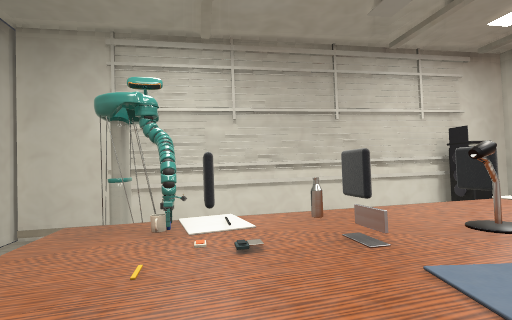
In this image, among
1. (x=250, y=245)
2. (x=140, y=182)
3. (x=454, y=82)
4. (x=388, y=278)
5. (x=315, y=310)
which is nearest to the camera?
(x=315, y=310)

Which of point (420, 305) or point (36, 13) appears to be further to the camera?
point (36, 13)

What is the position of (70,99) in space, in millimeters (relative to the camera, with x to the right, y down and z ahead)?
(-3169, -1033, 4849)

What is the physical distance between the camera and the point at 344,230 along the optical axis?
4.585 feet

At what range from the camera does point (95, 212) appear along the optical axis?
486.4cm

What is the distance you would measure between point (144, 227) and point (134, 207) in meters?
3.678

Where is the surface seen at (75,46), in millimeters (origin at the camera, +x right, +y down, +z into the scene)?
(-3112, -1957, 4894)

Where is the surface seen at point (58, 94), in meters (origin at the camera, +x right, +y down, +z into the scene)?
(-3.350, -1.111, 4.816)

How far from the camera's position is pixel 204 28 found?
4735 millimetres

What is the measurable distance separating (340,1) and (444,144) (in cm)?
406.9

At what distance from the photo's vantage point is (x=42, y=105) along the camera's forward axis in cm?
476.2

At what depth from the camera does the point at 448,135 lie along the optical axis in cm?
632.4

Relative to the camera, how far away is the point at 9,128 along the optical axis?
4635 millimetres

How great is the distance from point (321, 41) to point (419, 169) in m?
3.440

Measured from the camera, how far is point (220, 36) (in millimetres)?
5318

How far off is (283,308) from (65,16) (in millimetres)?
5533

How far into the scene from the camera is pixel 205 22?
14.906ft

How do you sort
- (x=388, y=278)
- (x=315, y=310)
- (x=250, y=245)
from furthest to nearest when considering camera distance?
1. (x=250, y=245)
2. (x=388, y=278)
3. (x=315, y=310)

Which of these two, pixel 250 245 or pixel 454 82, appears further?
pixel 454 82

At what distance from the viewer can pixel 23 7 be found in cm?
418.4

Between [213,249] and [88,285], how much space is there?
451 millimetres

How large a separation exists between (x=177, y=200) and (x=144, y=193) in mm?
582

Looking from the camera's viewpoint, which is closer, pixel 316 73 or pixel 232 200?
pixel 232 200
